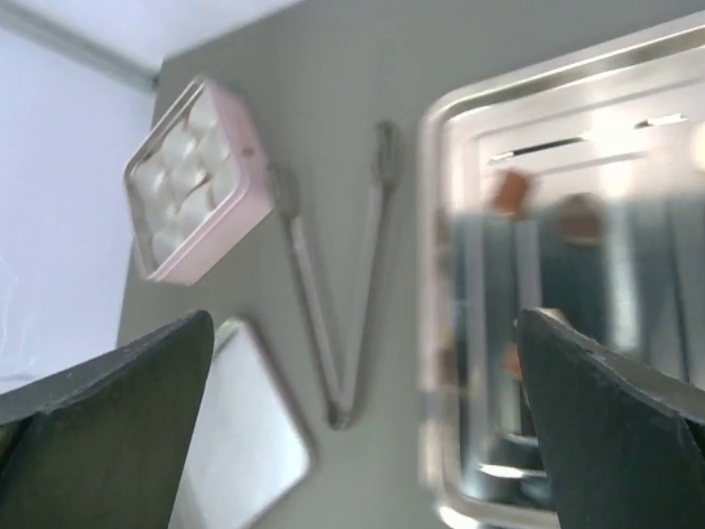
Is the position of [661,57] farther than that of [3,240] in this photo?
No

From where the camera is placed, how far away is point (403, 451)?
1.376ft

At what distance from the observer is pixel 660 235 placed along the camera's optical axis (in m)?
0.328

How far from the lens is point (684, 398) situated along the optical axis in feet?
0.269

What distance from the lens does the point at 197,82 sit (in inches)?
24.06

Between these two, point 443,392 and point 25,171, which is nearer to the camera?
point 443,392

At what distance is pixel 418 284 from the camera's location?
17.16 inches

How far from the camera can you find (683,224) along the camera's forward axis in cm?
32.1

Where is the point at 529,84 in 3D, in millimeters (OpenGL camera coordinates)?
(142, 145, -397)

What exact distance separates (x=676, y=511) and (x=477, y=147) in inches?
14.98

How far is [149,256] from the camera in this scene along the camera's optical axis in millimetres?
624

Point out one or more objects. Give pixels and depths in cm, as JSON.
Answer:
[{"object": "tray", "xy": [474, 481], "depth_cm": 37.7}]

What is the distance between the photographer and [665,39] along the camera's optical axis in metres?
0.337

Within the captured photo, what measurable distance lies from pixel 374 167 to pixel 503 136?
0.130m

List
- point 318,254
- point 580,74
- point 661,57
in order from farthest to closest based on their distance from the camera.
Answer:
point 318,254 > point 580,74 > point 661,57

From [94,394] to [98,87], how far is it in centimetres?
80.1

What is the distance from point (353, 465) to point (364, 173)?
26.7cm

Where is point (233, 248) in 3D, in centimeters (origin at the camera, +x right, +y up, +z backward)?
(-13.6, 1.9, -59.5)
